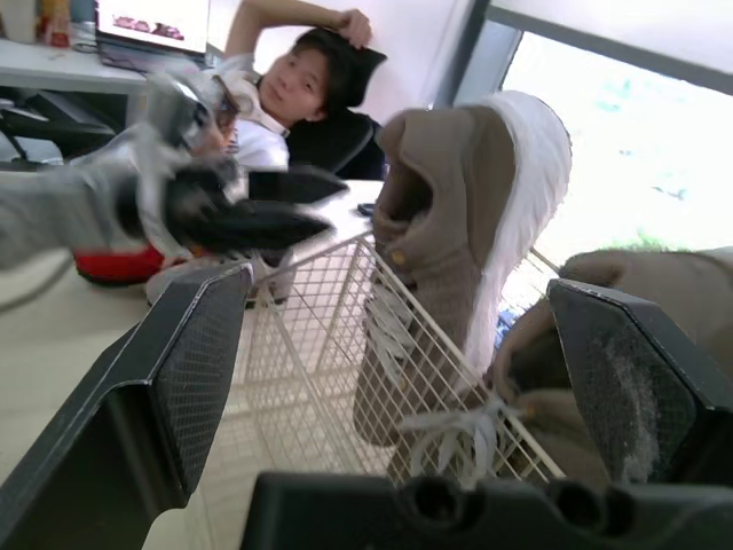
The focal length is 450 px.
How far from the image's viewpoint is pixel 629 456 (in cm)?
7.1

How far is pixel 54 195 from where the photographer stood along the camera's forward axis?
0.297m

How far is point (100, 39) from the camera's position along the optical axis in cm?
107.9

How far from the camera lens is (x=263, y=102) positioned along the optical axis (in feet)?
3.223

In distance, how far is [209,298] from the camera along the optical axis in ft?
0.255

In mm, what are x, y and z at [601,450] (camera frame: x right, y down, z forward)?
(42, 31, 78)

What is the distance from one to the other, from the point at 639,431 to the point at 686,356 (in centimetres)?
1.4

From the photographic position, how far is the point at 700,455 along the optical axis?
60 millimetres

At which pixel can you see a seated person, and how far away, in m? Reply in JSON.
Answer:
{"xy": [299, 80], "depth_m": 0.952}

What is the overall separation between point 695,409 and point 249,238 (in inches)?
10.00

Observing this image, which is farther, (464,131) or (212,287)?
(464,131)

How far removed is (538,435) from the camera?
0.187 m

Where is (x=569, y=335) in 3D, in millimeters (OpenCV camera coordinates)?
(42, 12, 93)

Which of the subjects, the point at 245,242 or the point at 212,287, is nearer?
the point at 212,287

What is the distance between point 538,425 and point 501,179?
0.137m

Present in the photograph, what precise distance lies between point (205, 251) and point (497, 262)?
187mm

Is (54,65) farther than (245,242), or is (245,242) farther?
(54,65)

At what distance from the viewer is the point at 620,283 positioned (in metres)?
0.163
